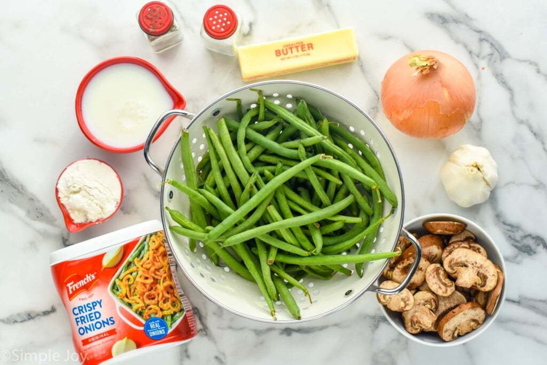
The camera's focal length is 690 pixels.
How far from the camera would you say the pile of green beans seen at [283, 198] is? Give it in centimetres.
65.9 cm
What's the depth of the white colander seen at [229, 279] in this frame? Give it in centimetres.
68.2 cm
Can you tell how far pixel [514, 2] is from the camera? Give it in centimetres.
72.8 cm
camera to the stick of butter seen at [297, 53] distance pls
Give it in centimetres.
70.6 cm
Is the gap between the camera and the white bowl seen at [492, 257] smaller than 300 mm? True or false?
False
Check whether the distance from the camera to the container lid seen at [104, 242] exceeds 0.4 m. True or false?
True
